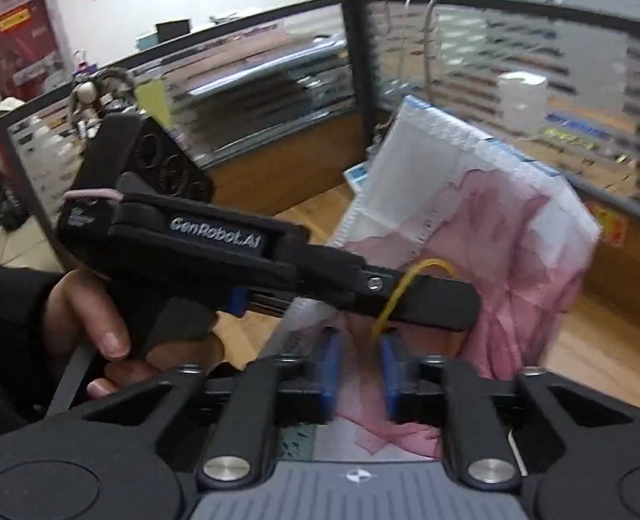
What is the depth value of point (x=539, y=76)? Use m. 0.451 m
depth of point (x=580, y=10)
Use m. 0.345 m
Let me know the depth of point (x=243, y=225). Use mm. 156 mm
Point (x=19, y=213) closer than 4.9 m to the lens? yes
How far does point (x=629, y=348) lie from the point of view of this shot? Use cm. 43.9 cm
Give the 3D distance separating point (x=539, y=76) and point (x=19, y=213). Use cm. 378.8 cm
